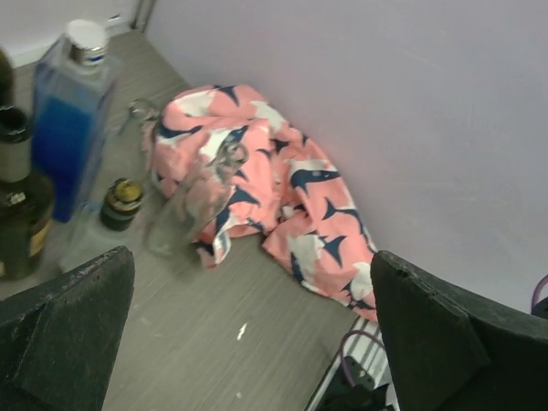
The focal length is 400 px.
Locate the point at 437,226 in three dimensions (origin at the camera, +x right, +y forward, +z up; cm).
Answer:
(28.4, 70.2, -3.8)

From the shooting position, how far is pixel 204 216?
1.799ft

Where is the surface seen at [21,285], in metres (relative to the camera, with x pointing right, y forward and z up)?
(-0.319, 0.480, -0.101)

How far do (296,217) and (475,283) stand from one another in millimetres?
348

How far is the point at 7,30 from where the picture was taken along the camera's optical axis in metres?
0.574

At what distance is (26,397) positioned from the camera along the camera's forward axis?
77 mm

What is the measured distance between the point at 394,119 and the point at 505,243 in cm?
27.1

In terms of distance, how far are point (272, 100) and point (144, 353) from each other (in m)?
0.484

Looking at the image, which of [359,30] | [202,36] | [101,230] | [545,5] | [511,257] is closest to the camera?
[101,230]

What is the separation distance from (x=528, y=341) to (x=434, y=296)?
1.30 inches

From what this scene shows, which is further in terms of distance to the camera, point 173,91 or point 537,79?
point 173,91

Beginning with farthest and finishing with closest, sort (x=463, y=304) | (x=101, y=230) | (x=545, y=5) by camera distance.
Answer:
(x=545, y=5), (x=101, y=230), (x=463, y=304)

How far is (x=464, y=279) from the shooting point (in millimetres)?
730

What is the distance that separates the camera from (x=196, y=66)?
794 millimetres

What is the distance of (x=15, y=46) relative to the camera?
605 millimetres

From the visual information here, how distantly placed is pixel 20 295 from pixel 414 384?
0.103 meters

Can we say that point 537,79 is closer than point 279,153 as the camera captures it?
Yes

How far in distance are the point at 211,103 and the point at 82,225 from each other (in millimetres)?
379

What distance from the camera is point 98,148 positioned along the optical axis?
0.430m

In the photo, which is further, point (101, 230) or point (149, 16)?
point (149, 16)

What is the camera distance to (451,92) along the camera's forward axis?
0.574 metres

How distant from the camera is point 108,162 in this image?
0.422 m

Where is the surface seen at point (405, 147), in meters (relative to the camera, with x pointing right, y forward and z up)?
(0.213, 0.655, 0.095)
